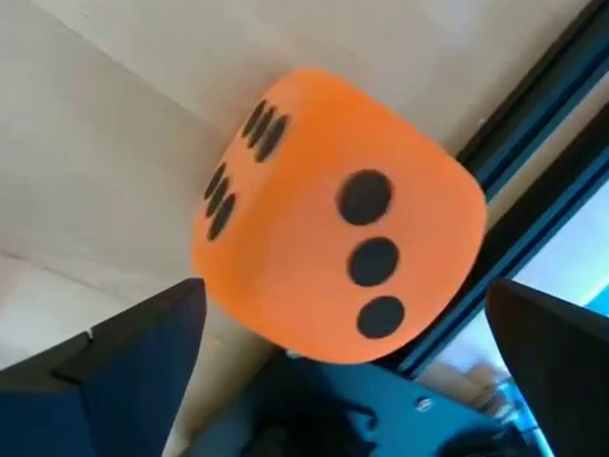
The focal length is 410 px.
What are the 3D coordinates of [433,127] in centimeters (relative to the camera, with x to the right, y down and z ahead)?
(6.3, -4.9, 20.0)

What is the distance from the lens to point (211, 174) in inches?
7.19

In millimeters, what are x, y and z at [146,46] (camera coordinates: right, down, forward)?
(-59, -68, 155)

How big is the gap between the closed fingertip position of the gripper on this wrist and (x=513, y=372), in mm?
41

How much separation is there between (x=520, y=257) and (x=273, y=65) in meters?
0.180

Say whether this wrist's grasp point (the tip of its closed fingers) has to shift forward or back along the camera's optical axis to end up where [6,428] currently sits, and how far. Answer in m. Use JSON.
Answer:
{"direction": "back", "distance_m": 0.062}

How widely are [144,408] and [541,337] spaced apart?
80 mm

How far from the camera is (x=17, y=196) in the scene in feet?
0.548

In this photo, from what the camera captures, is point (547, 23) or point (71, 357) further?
point (547, 23)

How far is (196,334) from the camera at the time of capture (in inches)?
3.95

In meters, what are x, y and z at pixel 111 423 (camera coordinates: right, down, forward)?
(-0.031, 0.031, 0.067)

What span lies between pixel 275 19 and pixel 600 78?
16.3 centimetres

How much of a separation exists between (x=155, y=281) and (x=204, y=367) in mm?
61

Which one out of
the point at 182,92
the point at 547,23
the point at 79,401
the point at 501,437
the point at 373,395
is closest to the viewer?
the point at 79,401

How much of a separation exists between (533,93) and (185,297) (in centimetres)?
19.4

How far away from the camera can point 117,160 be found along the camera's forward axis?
170mm

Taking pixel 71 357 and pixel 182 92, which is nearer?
pixel 71 357

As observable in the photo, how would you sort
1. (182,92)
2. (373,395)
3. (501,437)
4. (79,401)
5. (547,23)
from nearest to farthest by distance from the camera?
(79,401), (182,92), (547,23), (373,395), (501,437)

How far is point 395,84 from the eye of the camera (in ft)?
0.608

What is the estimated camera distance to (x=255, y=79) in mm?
170

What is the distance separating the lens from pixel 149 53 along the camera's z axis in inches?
6.16

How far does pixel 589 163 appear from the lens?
225 mm

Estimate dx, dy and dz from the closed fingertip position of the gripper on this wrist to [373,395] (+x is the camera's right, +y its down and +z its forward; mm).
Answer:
(28, 81, 136)

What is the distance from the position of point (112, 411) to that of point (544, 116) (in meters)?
0.219

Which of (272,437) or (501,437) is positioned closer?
(272,437)

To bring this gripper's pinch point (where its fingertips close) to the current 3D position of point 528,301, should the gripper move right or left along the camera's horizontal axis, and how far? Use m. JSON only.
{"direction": "right", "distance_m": 0.036}

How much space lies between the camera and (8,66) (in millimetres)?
148
